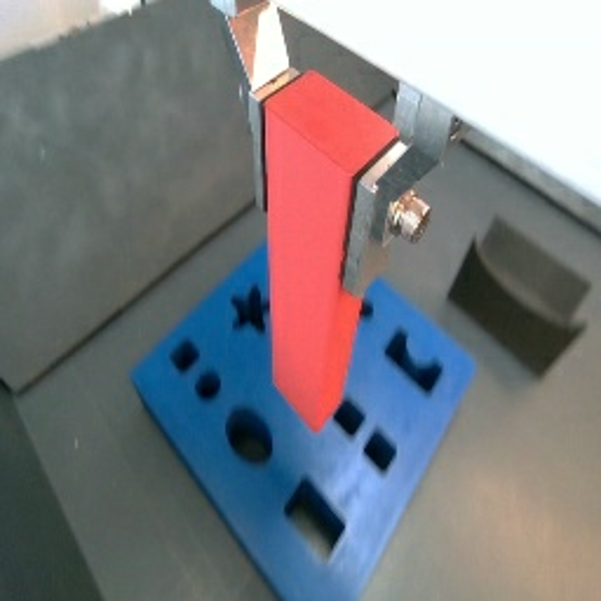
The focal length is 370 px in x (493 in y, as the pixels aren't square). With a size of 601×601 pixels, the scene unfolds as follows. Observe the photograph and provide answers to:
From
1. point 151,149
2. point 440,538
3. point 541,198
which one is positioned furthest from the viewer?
point 541,198

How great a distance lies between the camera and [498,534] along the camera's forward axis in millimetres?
322

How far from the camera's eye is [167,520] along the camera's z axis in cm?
31.5

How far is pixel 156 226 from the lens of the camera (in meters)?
0.424

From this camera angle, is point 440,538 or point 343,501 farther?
point 440,538

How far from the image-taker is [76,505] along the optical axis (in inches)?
12.49

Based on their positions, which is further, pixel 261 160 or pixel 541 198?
pixel 541 198

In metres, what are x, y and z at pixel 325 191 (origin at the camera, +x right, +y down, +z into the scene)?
(0.010, -0.028, 0.122)

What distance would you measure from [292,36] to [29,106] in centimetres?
33.5

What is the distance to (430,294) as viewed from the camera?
0.443m

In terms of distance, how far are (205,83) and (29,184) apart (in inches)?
8.34

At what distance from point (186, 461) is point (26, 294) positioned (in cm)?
21.4

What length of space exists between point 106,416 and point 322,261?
304mm

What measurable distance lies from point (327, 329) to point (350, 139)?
0.066 meters

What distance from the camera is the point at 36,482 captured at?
1.007 feet

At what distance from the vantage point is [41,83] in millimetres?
359

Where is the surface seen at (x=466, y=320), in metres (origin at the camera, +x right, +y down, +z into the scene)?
(0.202, 0.015, 0.429)

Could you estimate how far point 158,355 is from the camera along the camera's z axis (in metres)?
0.332

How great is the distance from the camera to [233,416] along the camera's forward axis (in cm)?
31.9

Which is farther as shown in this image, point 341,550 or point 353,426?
point 353,426

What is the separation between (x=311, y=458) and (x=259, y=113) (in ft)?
0.728

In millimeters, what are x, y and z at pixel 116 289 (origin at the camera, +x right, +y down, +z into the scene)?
(-195, -11, 402)

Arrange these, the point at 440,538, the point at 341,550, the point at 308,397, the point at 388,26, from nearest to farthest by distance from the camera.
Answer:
the point at 388,26 < the point at 308,397 < the point at 341,550 < the point at 440,538
